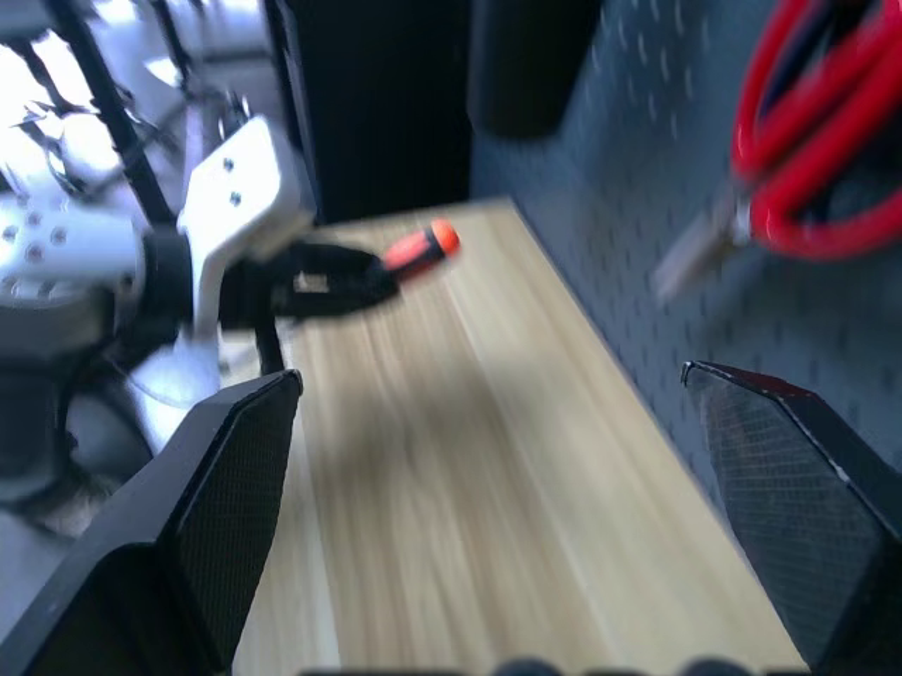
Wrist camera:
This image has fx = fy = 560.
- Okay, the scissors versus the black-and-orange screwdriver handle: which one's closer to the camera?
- The scissors.
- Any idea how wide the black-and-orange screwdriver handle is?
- 2.3 cm.
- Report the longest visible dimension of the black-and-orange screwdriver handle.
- 4.4 cm.
